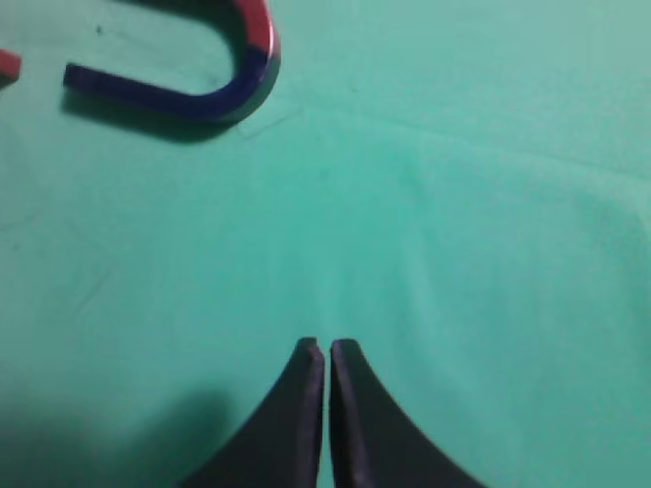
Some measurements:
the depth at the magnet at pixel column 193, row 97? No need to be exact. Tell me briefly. Estimated at 23 centimeters.
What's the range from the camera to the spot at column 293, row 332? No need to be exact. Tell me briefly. I'd estimate 25 centimeters.
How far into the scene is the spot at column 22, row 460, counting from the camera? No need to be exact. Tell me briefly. About 25 centimeters from the camera.
